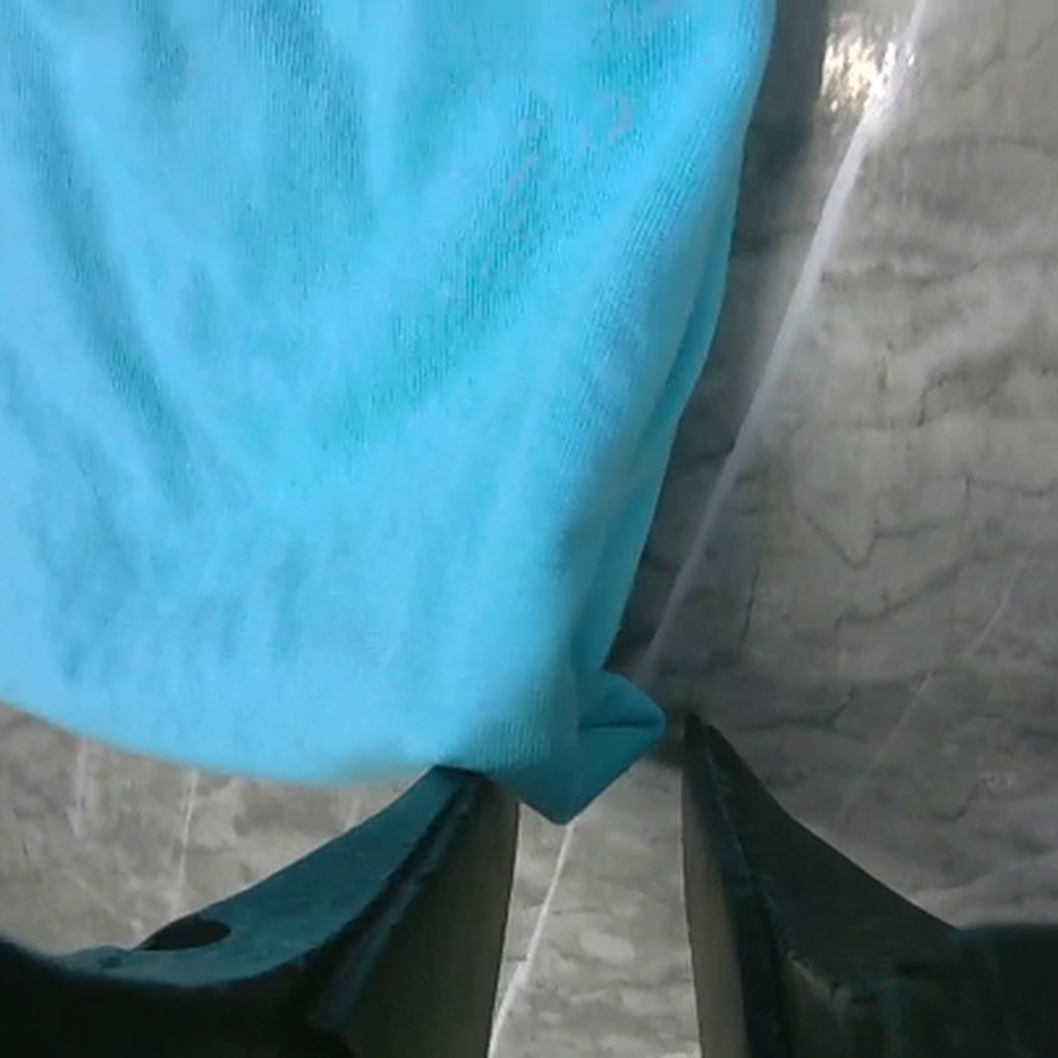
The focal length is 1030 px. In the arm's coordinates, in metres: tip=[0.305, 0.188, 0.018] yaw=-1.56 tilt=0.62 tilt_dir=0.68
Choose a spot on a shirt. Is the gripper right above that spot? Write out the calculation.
Shirt: pixel (302, 344)
Spot straight below the gripper: (596, 751)
Offset right in the image ≈ -0.042 m
Offset up in the image ≈ 0.055 m
Image right, in the arm's axes = (cos(yaw), sin(yaw)) = (cos(-1.56), sin(-1.56)) = (0.011, -1.000)
Image up, in the arm's axes = (-sin(yaw), cos(yaw)) = (1.000, 0.011)
Move = offset right · image right + offset up · image up = -0.042 · (0.011, -1.000) + 0.055 · (1.000, 0.011) = (0.055, 0.043) m
Target = tip + move = (0.305, 0.188) + (0.055, 0.043) = (0.360, 0.231) m
Distance to move = √(0.055² + 0.043²) = 0.070 m
Lined up (within 0.02 m)? 0.070 ≥ 0.02, so no
